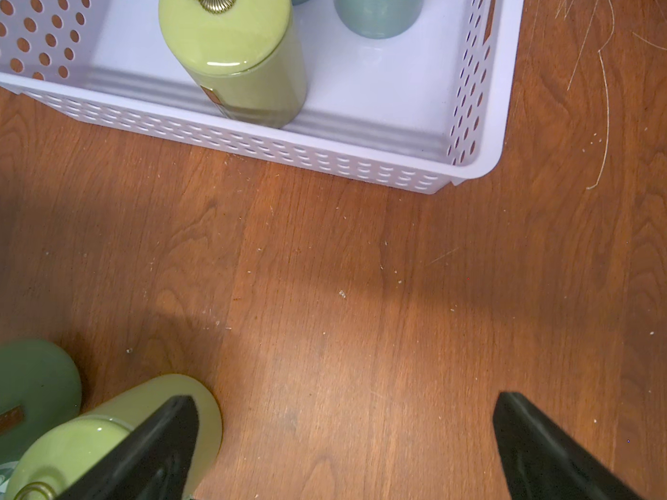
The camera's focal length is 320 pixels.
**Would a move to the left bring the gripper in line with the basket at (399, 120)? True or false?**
False

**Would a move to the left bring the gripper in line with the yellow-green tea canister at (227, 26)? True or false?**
True

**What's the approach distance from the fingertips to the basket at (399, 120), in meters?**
0.214 meters

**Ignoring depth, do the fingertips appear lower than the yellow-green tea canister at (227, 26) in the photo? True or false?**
True

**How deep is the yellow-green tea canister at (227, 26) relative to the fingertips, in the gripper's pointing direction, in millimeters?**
146 millimeters

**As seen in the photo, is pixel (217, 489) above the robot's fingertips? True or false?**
False

